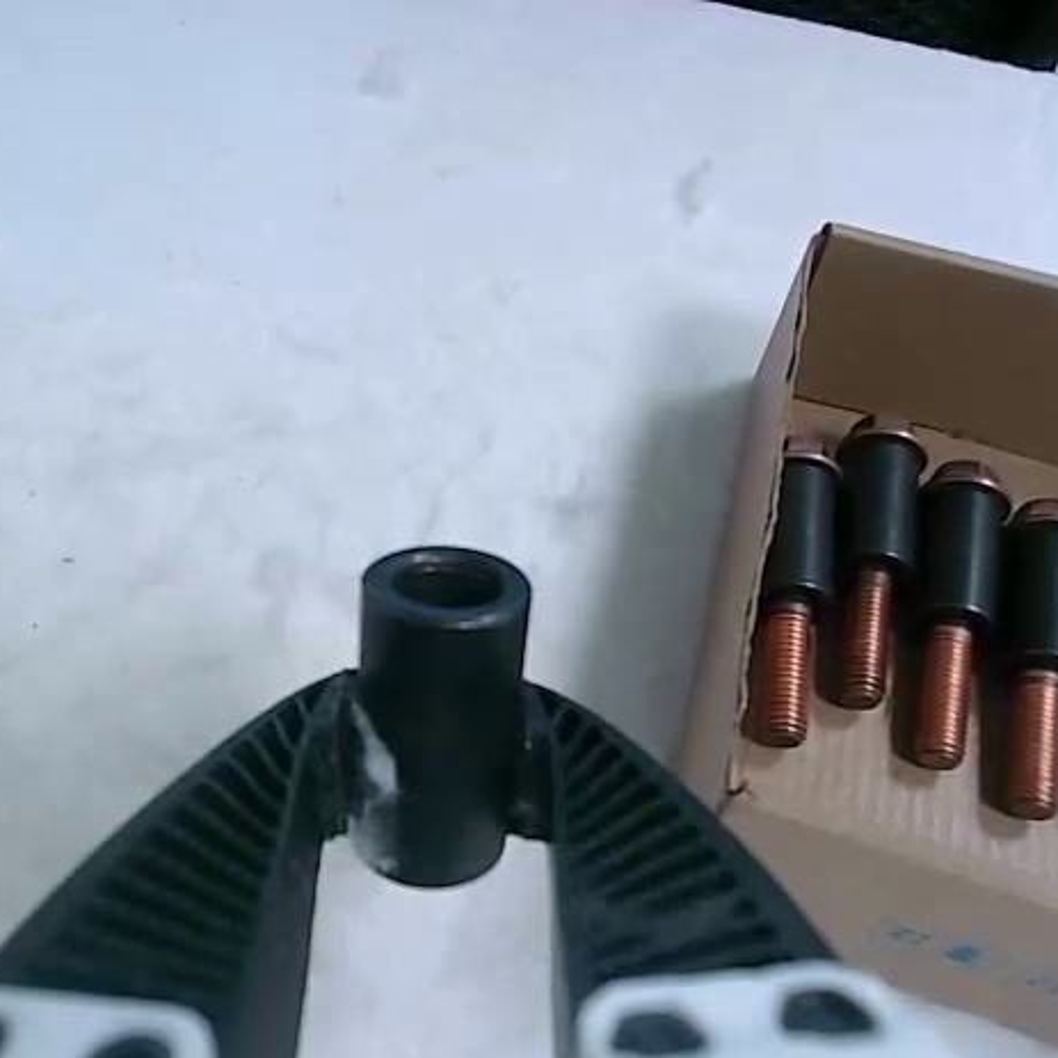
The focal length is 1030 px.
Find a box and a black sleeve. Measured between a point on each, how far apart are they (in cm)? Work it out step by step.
Box: at (1008, 343), depth ~ 23.9 cm
Black sleeve: at (444, 709), depth ~ 11.9 cm
Gap across the image ~ 14.2 cm
Depth gap = 23.9 - 11.9 = 12.0 cm
Distance = sqrt(gap across the image**2 + depth gap**2) = sqrt(14.2**2 + 12.0**2) = 18.6 cm
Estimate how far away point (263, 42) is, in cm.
35.6
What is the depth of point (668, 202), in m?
0.318
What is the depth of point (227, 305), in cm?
27.9
